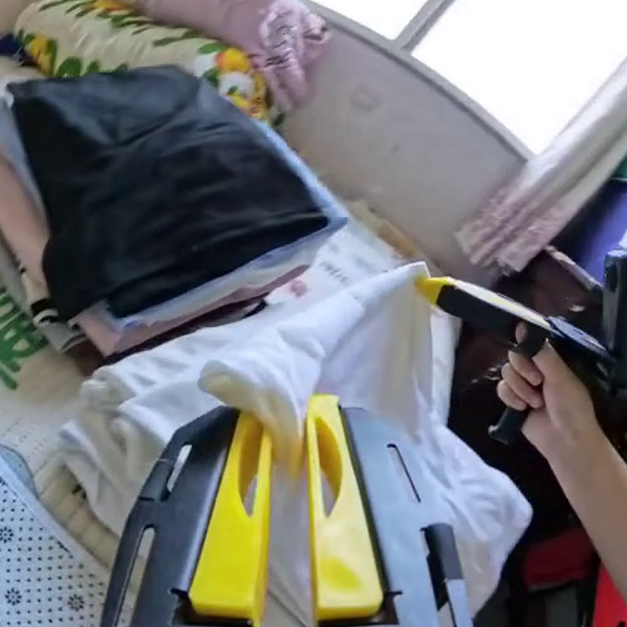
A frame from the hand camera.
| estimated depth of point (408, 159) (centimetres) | 175.9 |
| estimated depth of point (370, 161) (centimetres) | 181.9 |
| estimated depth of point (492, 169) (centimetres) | 161.7 |
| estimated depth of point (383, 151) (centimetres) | 180.6 |
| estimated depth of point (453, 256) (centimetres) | 163.9 |
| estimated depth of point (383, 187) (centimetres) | 177.7 |
